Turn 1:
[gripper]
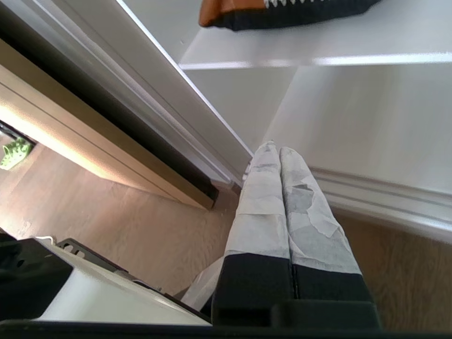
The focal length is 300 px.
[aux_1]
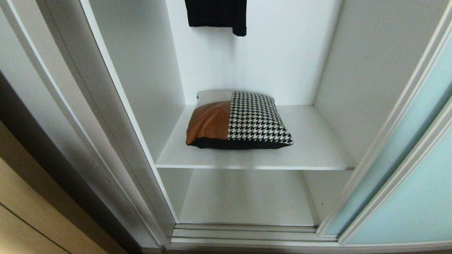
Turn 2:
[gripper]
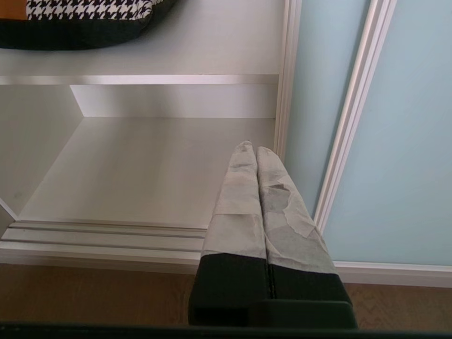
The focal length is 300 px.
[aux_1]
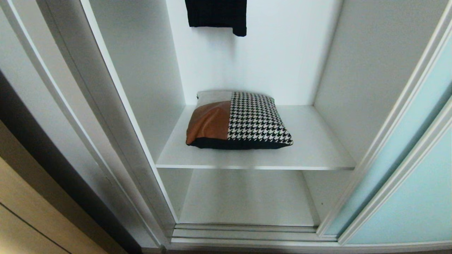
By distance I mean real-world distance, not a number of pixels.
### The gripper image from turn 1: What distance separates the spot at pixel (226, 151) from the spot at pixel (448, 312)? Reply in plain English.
Roughly 74.9 cm.

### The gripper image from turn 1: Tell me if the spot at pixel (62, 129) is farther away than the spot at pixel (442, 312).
Yes.

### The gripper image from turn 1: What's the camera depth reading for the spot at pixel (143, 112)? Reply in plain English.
84.3 cm.

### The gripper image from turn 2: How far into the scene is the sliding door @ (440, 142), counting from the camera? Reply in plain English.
I'd estimate 46.1 cm.

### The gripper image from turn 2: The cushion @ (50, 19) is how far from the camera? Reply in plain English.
It's 51.6 cm away.

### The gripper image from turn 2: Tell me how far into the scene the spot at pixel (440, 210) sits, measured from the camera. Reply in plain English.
Estimated at 58.1 cm.

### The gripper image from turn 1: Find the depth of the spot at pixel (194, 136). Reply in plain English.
It's roughly 90.5 cm from the lens.

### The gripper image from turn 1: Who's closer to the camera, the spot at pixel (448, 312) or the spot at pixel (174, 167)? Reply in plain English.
The spot at pixel (448, 312).

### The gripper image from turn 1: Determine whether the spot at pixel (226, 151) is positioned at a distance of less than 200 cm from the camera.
Yes.

